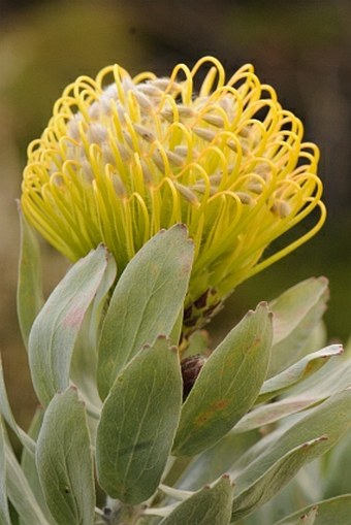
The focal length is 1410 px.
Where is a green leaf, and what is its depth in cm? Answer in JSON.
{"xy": [146, 301], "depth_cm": 45.4}
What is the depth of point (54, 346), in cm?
45.7
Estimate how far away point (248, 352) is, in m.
0.437
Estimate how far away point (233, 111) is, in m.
0.495
